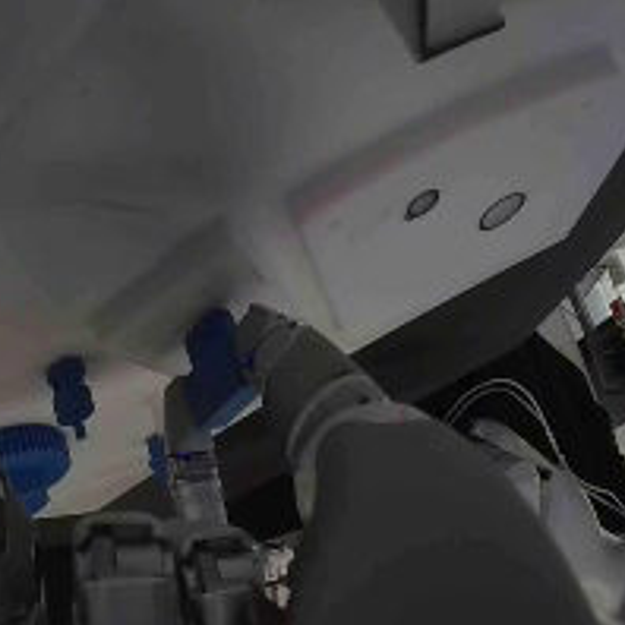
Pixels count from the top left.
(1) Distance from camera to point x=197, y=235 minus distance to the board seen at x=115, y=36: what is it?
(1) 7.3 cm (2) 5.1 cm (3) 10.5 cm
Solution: (2) 5.1 cm
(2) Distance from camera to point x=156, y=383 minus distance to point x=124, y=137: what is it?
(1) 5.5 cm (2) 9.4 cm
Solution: (2) 9.4 cm
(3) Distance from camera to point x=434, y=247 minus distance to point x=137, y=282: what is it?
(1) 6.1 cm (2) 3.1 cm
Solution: (1) 6.1 cm
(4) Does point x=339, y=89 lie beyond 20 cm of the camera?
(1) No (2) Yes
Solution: (1) No
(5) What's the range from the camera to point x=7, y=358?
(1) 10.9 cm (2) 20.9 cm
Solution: (1) 10.9 cm
